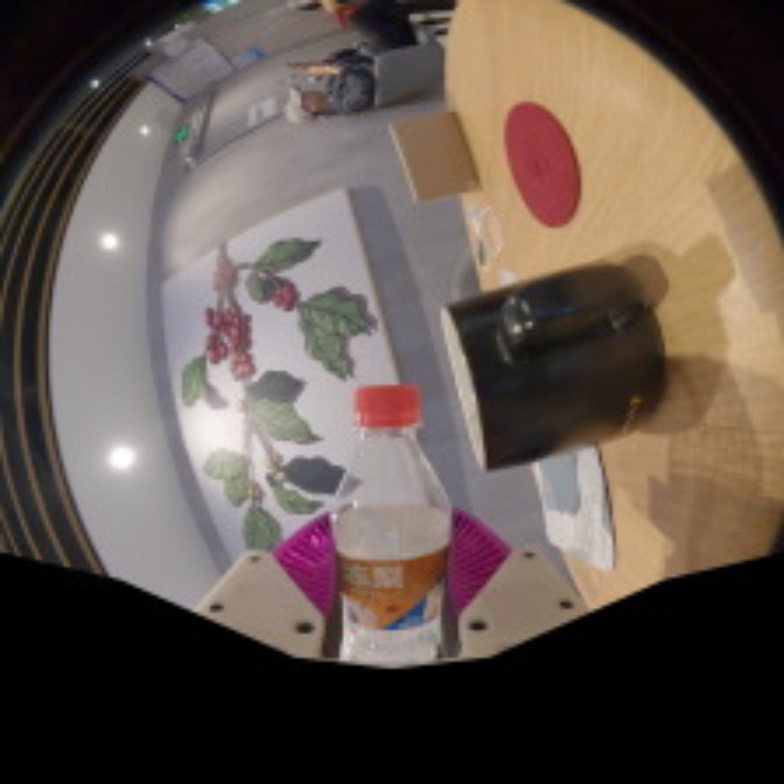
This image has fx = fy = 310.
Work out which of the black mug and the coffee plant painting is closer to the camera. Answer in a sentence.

That's the black mug.

